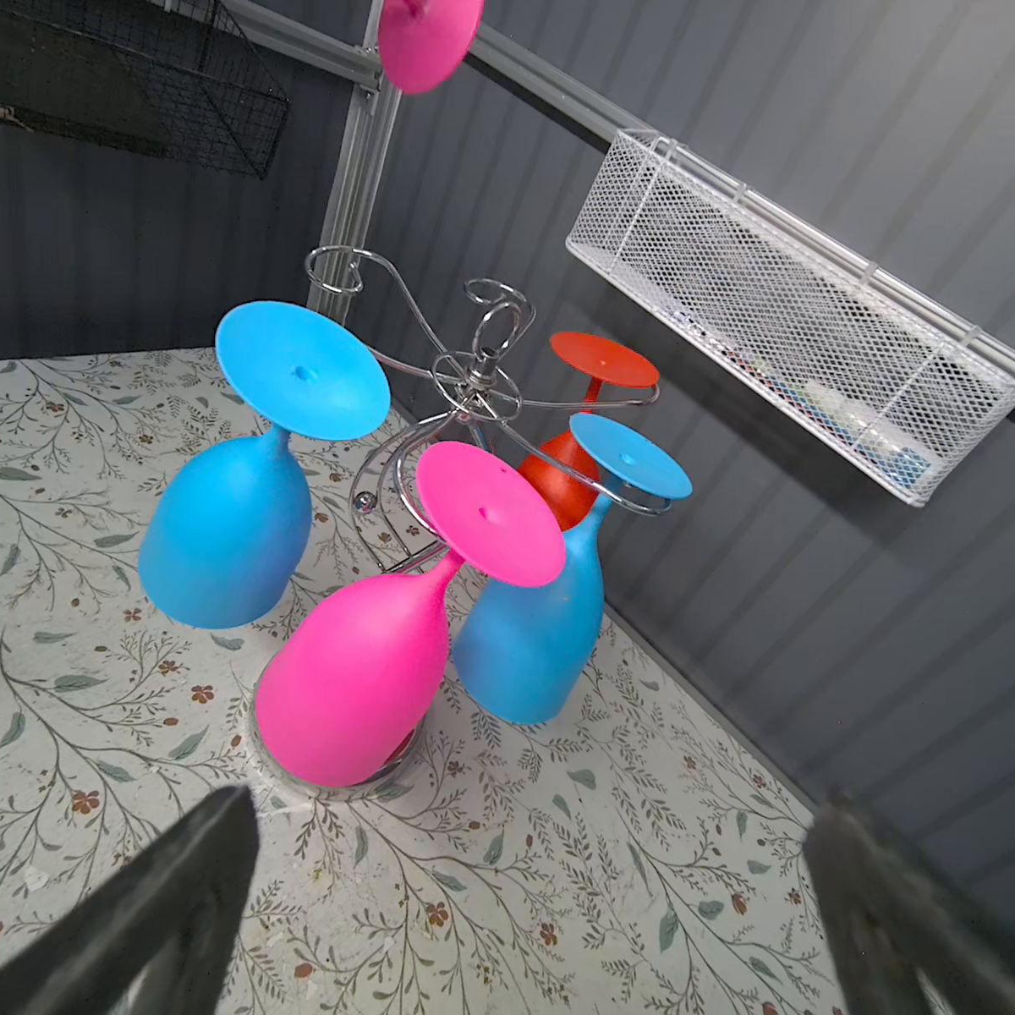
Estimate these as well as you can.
Q: what is distance of the rack at [895, 392] to the camera
[cm] Leave out the unit.
A: 45.8
Q: What is the maximum extent of the rack at [895, 392]? [cm] Leave out the unit.
A: 38.0
